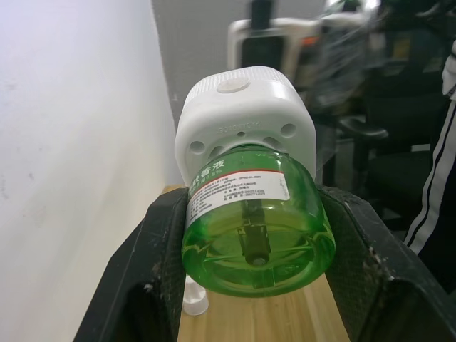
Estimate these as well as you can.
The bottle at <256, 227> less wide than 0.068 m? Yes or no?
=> Yes.
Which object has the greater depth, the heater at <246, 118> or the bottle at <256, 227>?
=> That's the heater.
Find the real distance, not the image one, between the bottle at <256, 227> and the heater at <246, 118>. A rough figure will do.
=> It comes to 4 cm.
